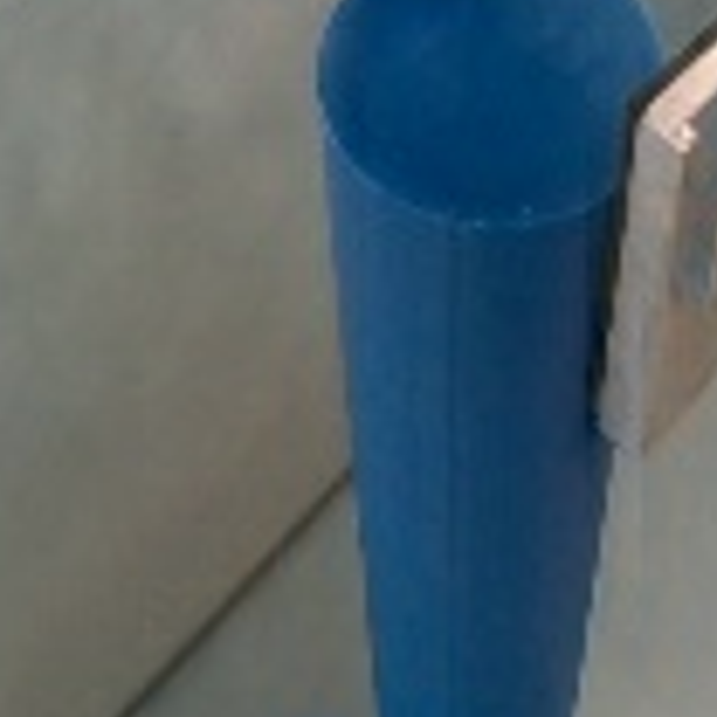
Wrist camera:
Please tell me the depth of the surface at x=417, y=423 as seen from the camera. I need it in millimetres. 146 mm
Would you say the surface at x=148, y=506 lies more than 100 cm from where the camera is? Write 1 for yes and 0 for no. 0
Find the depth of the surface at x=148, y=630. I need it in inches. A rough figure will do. 18 in
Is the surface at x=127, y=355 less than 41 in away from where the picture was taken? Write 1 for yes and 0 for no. 1
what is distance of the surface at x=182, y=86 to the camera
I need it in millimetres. 461 mm
